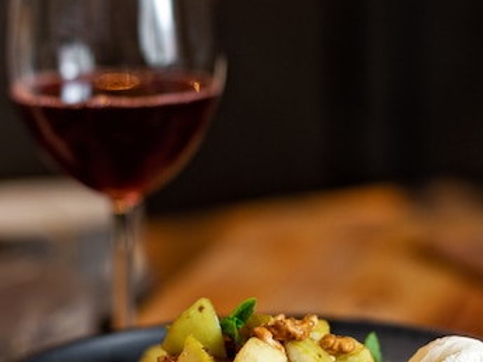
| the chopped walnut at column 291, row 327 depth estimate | 717 mm |
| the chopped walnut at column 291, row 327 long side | 25 mm |
